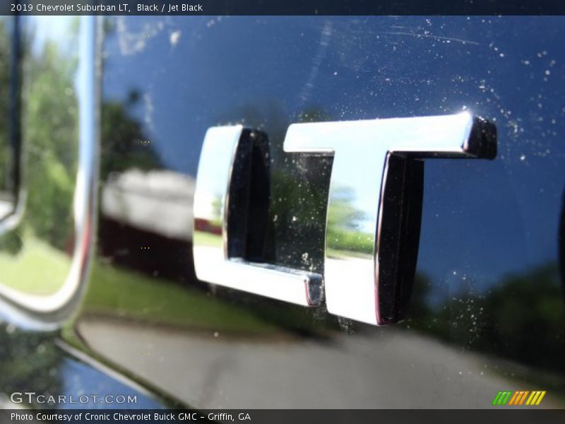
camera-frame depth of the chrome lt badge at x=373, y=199 0.216 m
